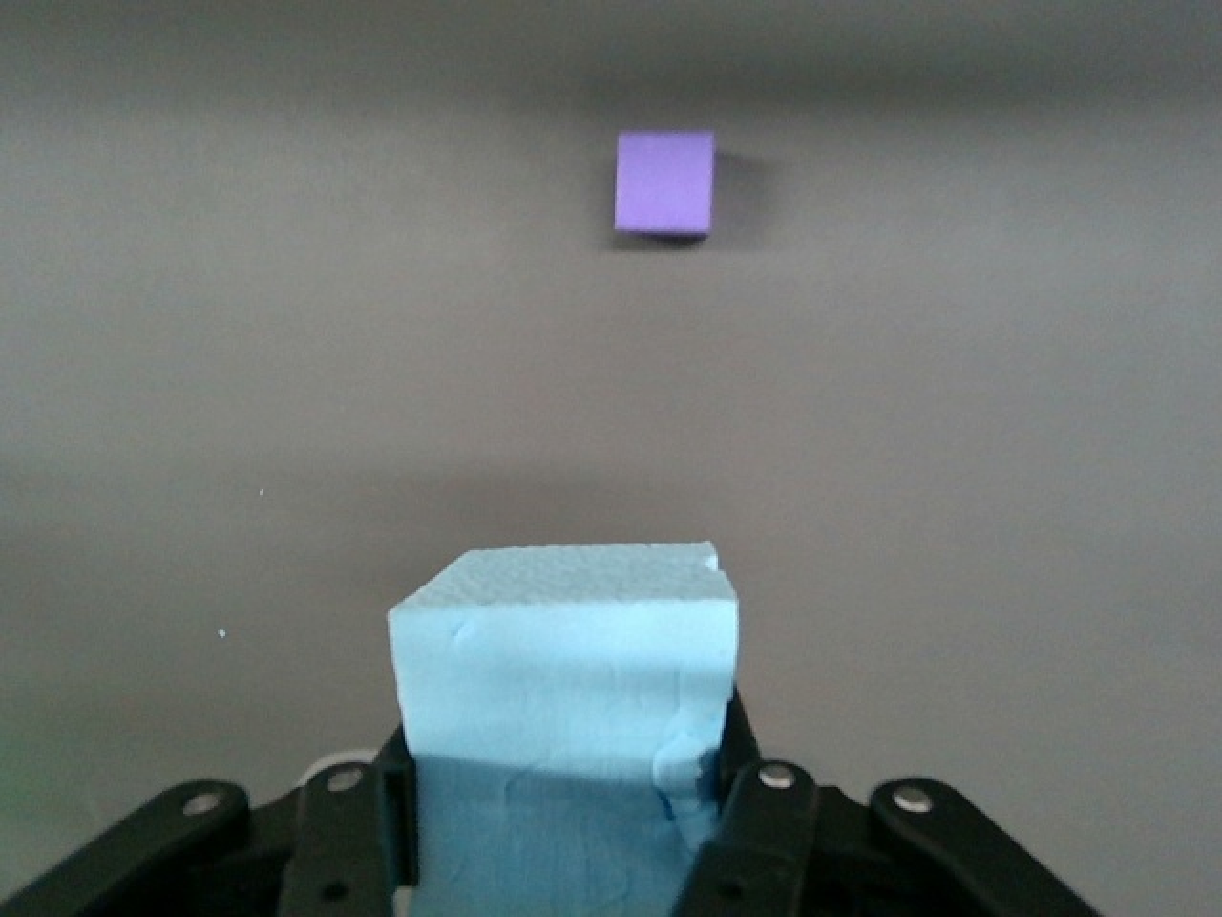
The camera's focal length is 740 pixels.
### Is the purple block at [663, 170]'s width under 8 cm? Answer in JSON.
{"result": true}

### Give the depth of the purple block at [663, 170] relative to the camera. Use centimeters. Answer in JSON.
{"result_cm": 48.2}

